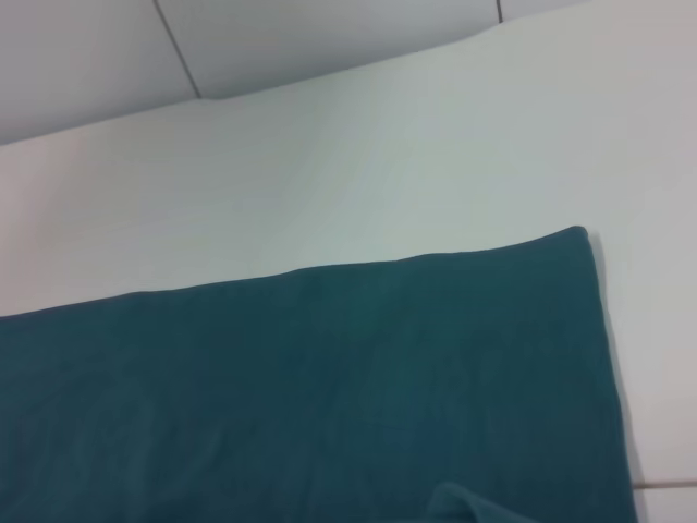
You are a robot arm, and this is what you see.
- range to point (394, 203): 54.1 cm.
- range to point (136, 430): 42.4 cm.
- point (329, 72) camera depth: 81.4 cm.
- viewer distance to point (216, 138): 75.2 cm.
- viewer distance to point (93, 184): 74.8 cm.
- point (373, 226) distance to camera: 52.5 cm.
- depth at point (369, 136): 64.5 cm.
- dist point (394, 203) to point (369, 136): 13.0 cm.
